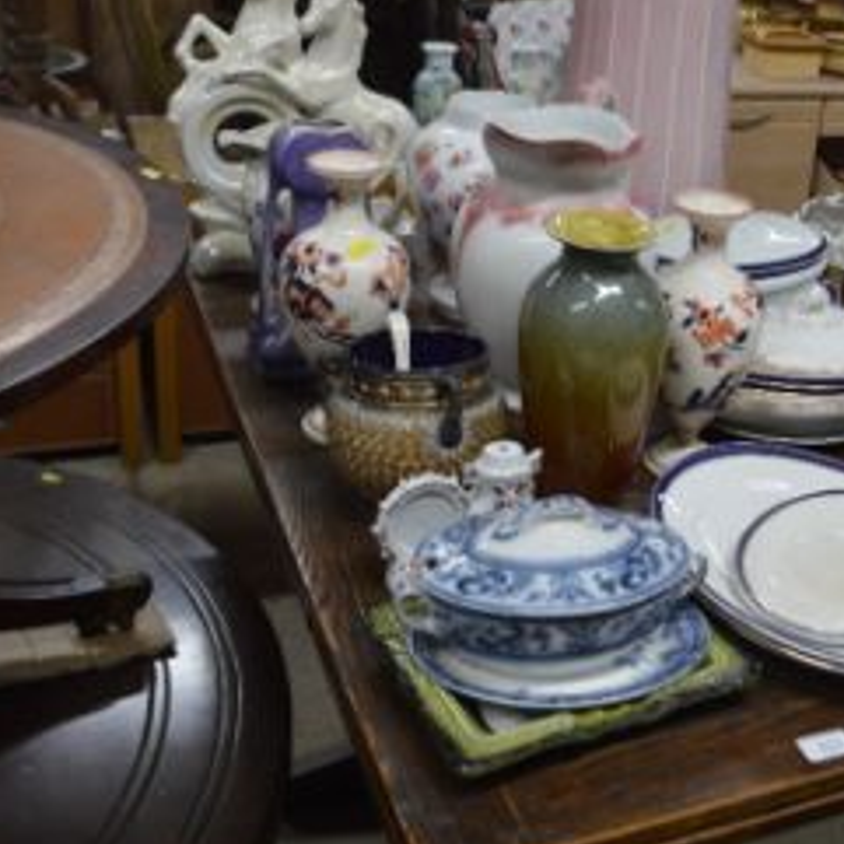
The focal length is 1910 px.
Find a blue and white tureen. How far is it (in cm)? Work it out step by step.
Position in the image: (548, 579)
Endpoints: (397, 590), (698, 569)
Apparent size = √((698 − 397)² + (590 − 569)²) = 302 px
Actual size ≈ 25.5 cm
Distance from the camera = focal length × actual size / apparent size = 1910 × 25.5 / 302 = 161.3 cm
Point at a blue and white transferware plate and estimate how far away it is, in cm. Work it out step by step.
Position in the image: (572, 670)
Endpoints: (432, 677), (705, 653)
Apparent size = √((705 − 432)² + (677 − 653)²) = 274 px
Actual size ≈ 23.2 cm
Distance from the camera = focal length × actual size / apparent size = 1910 × 23.2 / 274 = 161.7 cm
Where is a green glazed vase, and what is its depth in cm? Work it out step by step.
Position in the image: (593, 355)
Endpoints: (583, 495), (600, 211)
Apparent size = √((600 − 583)² + (495 − 211)²) = 285 px
Actual size ≈ 26.7 cm
Distance from the camera = focal length × actual size / apparent size = 1910 × 26.7 / 285 = 178.9 cm
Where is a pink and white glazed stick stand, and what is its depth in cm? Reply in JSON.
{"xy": [660, 12], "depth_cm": 228.0}
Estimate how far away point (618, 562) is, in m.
1.628
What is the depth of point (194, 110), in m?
2.344
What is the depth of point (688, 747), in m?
1.605
